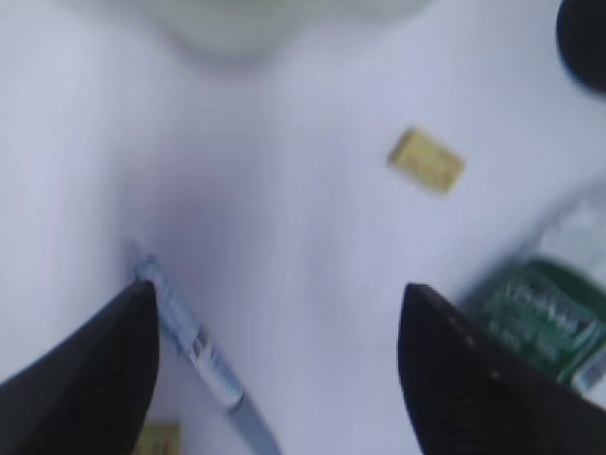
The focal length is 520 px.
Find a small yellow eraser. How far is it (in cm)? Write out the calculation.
Location: (418, 154)
Opposite edges: (399, 142), (457, 180)
Span in the image = sqrt((457 - 399)**2 + (180 - 142)**2) = 69 px
True span ~ 3.4 cm
Distance = focal length * true span / span in the image = 520 * 3.4 / 69 = 25.6 cm
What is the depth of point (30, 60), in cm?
21.1
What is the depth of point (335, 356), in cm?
26.3
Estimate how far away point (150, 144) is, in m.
0.23
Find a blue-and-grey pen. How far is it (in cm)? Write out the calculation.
Location: (179, 324)
Opposite edges: (195, 368), (219, 351)
Span in the image = sqrt((219 - 195)**2 + (368 - 351)**2) = 29 px
True span ~ 1.3 cm
Distance = focal length * true span / span in the image = 520 * 1.3 / 29 = 23.3 cm
